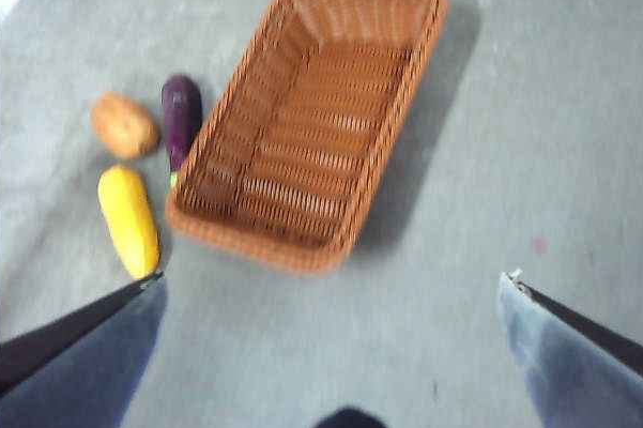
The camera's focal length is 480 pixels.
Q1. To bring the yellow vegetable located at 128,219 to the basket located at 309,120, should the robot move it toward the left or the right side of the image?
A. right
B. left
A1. A. right

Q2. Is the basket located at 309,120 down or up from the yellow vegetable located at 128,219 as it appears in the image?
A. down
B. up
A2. B. up

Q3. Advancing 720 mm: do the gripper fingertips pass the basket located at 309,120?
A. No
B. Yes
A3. B. Yes

